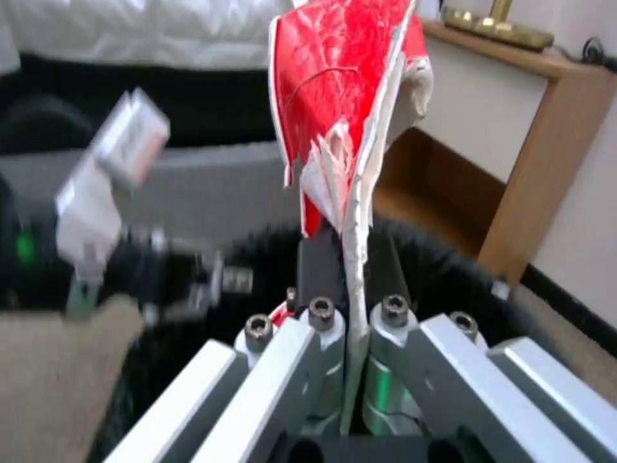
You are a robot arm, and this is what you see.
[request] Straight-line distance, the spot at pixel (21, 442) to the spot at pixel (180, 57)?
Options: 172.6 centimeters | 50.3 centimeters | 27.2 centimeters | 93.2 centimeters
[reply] 50.3 centimeters
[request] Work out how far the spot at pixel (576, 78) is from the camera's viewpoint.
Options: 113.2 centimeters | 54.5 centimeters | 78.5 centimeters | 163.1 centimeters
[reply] 54.5 centimeters
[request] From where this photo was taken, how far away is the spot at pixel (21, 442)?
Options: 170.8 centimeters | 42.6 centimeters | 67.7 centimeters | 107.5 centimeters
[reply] 42.6 centimeters
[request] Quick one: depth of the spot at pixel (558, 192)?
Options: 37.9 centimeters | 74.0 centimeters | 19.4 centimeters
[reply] 74.0 centimeters
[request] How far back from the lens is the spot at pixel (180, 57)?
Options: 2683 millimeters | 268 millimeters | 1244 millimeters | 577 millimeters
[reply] 577 millimeters
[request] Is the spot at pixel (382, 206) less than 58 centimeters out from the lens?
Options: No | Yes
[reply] No
